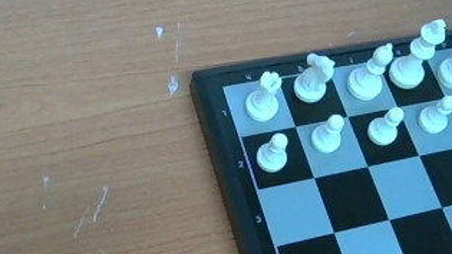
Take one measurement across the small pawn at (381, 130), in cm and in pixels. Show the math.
Physical size ≈ 2.1 cm
Endpoints: (369, 138), (402, 118)
Size in pixels = √((402 − 369)² + (138 − 118)²) = 39 px
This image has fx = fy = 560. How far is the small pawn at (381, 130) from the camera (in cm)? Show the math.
Distance from the camera = focal length × physical size ÷ size in pixels = 560 × 2.1 ÷ 39 = 30.2 cm
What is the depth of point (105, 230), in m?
0.29
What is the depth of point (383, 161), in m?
0.30
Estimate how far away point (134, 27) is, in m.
0.34
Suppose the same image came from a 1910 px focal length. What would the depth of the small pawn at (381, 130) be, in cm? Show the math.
Distance from the camera = focal length × physical size ÷ size in pixels = 1910 × 2.1 ÷ 39 = 102.8 cm
